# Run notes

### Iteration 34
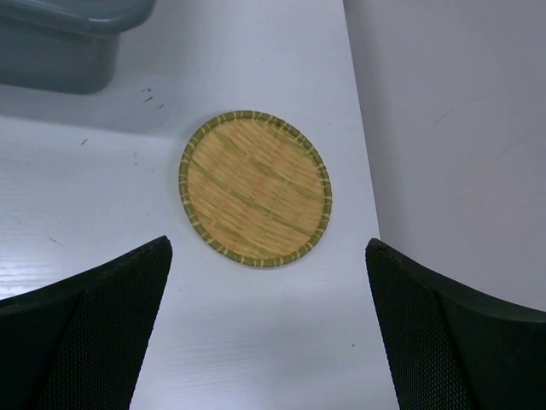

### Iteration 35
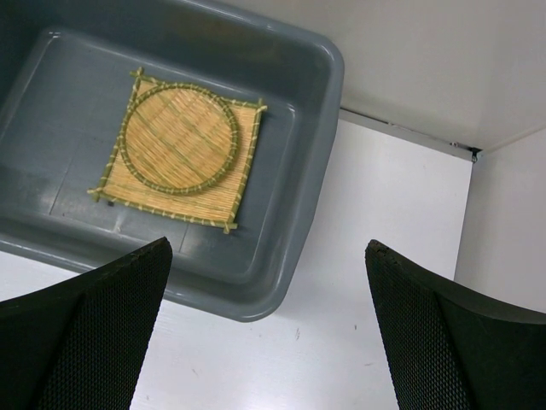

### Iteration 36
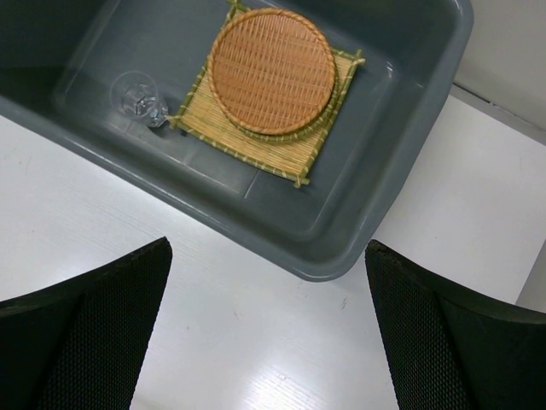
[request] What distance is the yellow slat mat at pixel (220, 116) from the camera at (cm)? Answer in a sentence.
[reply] In this image, the depth of the yellow slat mat at pixel (220, 116) is roughly 49 cm.
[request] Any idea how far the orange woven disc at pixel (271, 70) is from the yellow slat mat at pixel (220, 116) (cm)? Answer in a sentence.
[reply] The orange woven disc at pixel (271, 70) and the yellow slat mat at pixel (220, 116) sit about 10 cm from each other.
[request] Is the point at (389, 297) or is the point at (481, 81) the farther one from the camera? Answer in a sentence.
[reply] Seen from the camera, of the point at (389, 297) and the point at (481, 81) the further one is the point at (481, 81).
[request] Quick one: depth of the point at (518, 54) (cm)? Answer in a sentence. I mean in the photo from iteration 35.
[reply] The range from the camera to the point at (518, 54) is 38 cm.
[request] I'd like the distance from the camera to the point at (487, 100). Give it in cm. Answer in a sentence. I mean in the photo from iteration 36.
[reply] The point at (487, 100) lies at roughly 52 cm from the camera.
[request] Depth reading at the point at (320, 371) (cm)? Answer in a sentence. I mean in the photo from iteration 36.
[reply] The distance from the camera to the point at (320, 371) is 49 cm.
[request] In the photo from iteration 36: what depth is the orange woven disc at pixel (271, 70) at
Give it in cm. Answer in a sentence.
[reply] From the look of it, the orange woven disc at pixel (271, 70) is 48 cm from the camera.
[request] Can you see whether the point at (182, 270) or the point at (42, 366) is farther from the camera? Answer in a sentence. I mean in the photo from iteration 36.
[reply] Between the point at (182, 270) and the point at (42, 366), the object deeper in the scene is the point at (182, 270).
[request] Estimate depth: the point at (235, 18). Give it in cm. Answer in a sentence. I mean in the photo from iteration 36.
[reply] The depth of the point at (235, 18) is 49 cm.
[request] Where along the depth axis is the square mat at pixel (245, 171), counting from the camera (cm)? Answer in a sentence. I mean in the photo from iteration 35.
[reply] The camera's distance to the square mat at pixel (245, 171) comes out to 53 cm.
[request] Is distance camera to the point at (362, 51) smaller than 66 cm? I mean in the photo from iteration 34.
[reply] yes
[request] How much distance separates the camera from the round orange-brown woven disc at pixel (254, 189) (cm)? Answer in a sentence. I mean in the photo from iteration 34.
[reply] The depth of the round orange-brown woven disc at pixel (254, 189) is 37 cm.
